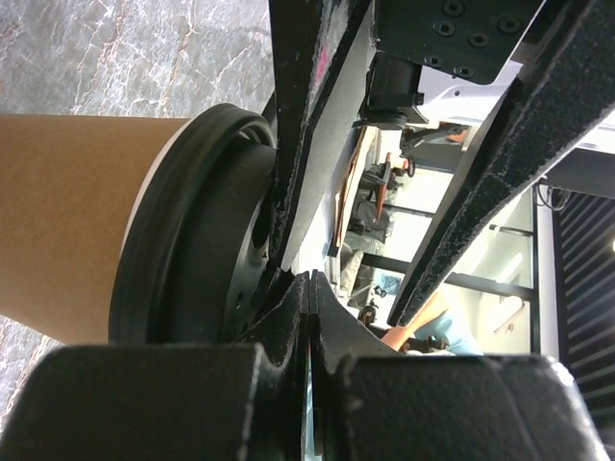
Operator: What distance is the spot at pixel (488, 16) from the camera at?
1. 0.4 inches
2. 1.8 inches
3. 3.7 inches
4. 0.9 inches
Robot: 3
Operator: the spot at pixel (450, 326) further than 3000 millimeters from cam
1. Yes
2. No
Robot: 2
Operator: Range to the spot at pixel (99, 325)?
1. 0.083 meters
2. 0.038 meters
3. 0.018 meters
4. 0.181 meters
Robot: 1
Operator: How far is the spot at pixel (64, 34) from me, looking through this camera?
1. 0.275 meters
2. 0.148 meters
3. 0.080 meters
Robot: 2
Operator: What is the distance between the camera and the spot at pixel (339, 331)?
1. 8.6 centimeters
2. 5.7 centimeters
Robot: 1
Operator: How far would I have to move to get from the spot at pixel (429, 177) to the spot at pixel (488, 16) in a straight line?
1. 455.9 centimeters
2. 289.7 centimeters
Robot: 1
